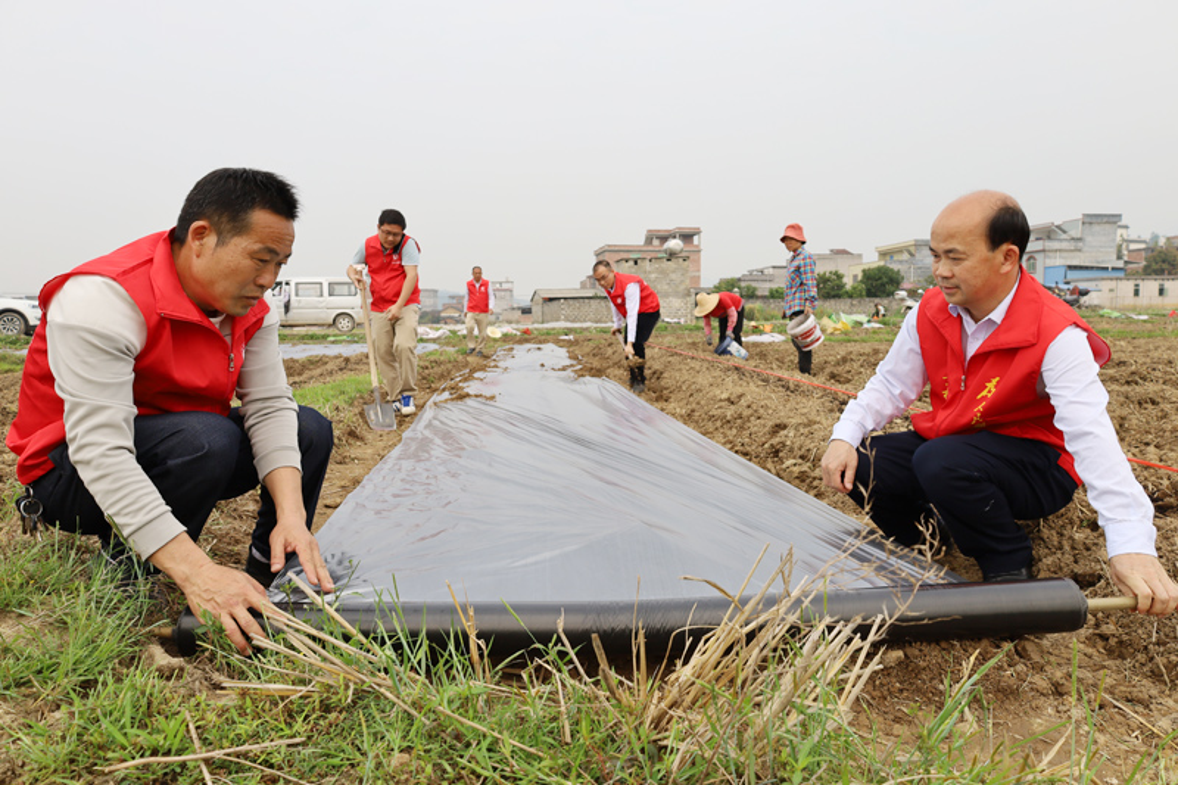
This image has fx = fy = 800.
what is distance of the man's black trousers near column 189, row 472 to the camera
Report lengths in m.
1.612
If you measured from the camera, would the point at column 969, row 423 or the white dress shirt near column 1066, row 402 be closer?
white dress shirt near column 1066, row 402
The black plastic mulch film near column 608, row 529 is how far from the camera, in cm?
177.7
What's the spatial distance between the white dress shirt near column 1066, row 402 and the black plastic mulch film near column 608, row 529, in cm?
99.7
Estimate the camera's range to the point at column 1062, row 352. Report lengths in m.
1.705
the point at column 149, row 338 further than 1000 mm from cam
yes
